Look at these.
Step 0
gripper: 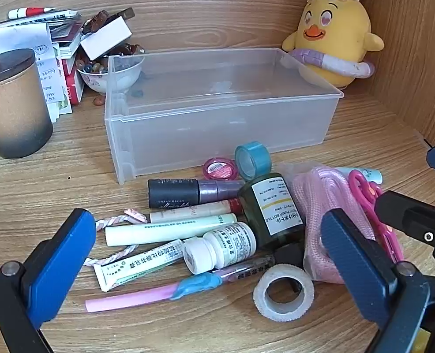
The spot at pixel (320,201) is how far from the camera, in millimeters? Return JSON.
{"estimate_mm": 210}

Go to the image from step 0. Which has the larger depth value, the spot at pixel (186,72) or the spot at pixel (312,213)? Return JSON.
{"estimate": "spot at pixel (186,72)"}

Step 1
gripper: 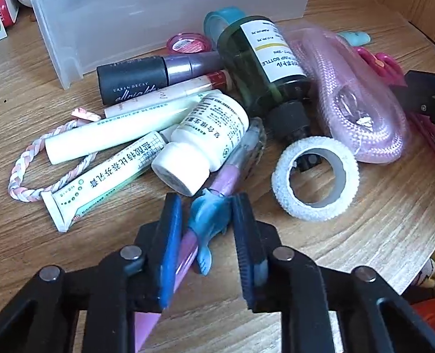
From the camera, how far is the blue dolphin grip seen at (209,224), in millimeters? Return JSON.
{"estimate_mm": 108}

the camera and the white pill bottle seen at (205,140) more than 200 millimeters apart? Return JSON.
{"estimate": false}

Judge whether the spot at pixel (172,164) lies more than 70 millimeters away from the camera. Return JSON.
{"estimate": true}

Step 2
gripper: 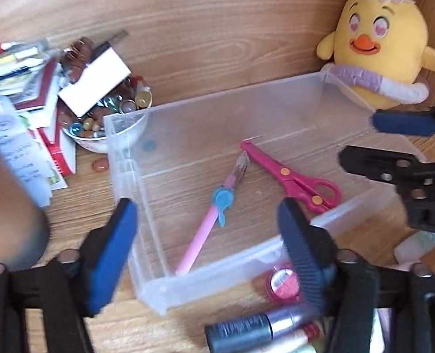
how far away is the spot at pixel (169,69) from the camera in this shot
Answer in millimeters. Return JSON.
{"estimate_mm": 333}

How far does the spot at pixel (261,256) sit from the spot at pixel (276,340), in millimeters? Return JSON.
{"estimate_mm": 79}

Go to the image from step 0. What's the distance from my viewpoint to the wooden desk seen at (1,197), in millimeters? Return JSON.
{"estimate_mm": 227}

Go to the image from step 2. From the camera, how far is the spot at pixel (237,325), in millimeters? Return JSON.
{"estimate_mm": 169}

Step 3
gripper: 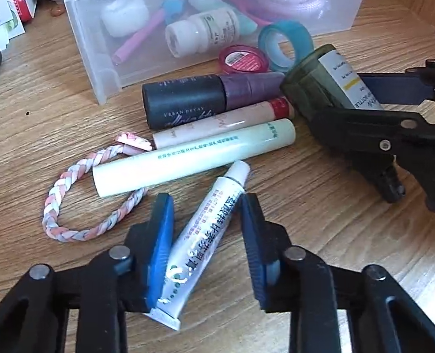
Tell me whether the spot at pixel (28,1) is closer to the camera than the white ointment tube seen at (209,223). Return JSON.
{"estimate": false}

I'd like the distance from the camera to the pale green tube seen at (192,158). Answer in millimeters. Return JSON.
{"estimate_mm": 128}

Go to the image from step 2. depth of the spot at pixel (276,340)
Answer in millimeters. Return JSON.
{"estimate_mm": 171}

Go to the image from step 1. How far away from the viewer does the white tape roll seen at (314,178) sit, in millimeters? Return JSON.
{"estimate_mm": 147}

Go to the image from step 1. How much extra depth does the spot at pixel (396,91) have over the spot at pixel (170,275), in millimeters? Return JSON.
{"estimate_mm": 83}

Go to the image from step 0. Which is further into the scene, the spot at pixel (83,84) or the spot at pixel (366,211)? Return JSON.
{"estimate": "spot at pixel (83,84)"}

